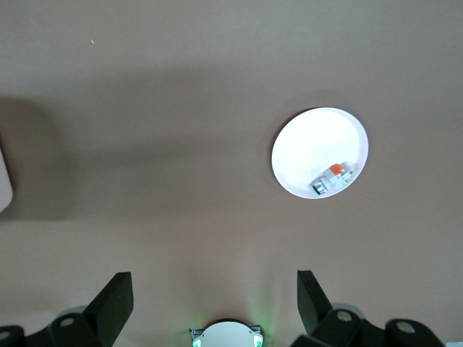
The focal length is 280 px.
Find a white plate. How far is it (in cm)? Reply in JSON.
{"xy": [325, 136], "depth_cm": 53.4}
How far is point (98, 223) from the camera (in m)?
0.60
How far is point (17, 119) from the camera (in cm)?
50.4
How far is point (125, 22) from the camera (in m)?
0.45
